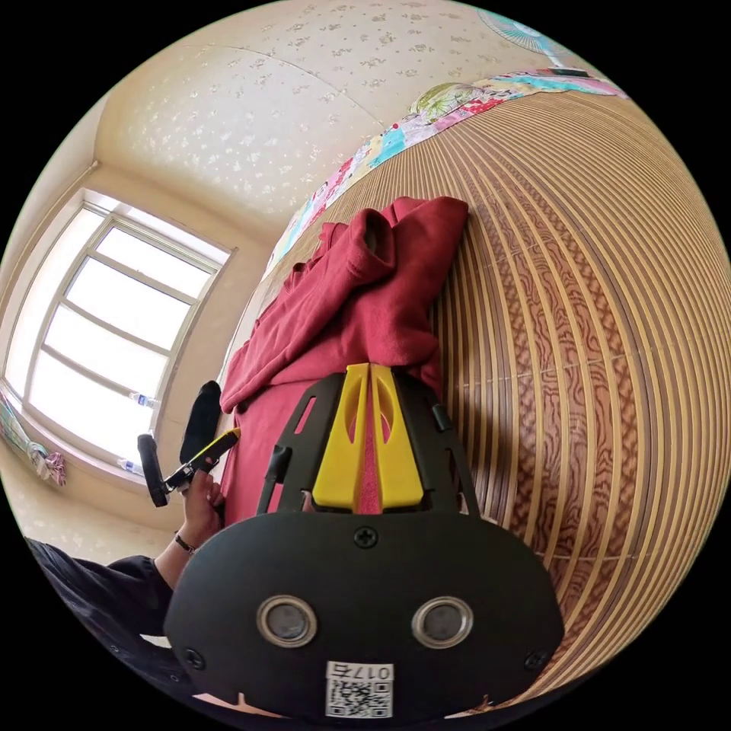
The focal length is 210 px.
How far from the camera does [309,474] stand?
2.67 inches

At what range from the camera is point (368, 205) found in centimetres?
37.8

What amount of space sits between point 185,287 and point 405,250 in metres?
2.314

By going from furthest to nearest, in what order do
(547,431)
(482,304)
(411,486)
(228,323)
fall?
(228,323)
(482,304)
(547,431)
(411,486)

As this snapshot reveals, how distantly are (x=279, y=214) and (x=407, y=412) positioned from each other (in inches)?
87.90

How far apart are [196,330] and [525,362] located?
2029mm

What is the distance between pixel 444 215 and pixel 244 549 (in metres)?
0.259

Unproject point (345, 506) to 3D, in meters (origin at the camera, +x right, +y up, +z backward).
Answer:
(-0.007, -0.042, -0.060)

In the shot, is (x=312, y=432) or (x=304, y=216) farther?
(x=304, y=216)

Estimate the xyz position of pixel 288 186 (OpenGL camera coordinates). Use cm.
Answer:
(-64.2, 151.7, -128.3)

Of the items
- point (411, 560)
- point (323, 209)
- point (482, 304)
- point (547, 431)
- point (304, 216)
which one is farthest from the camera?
point (304, 216)

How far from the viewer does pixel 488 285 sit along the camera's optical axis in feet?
0.486

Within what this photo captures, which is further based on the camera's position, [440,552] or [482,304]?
[482,304]

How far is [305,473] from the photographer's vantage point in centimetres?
6.8

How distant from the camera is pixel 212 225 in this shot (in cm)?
147.5

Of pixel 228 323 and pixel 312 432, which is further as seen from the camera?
pixel 228 323

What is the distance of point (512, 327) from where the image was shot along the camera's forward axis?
126mm

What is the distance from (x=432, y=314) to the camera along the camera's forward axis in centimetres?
17.9

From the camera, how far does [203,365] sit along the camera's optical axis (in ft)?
4.689

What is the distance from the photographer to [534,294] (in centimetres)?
11.7

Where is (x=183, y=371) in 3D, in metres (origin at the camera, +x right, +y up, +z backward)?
(-1.455, 0.011, -1.327)

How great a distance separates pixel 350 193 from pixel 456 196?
50.3 cm

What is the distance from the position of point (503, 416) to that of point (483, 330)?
0.209 ft
